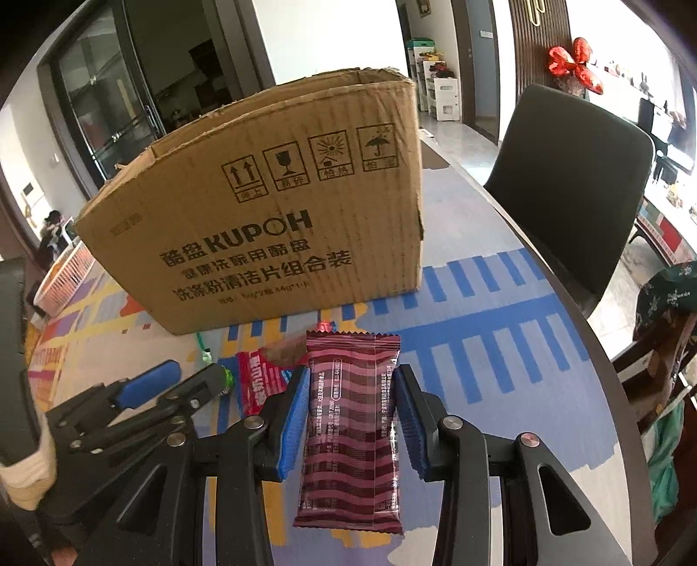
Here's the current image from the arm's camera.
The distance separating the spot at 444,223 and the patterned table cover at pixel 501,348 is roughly 142 mm.
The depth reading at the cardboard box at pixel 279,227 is 137 mm.
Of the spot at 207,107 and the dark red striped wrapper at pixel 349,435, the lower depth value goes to the dark red striped wrapper at pixel 349,435.
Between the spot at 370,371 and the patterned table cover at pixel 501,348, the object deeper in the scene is the patterned table cover at pixel 501,348.
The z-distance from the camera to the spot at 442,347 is 170 mm.
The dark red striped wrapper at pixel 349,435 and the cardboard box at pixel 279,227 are 108 mm apart.
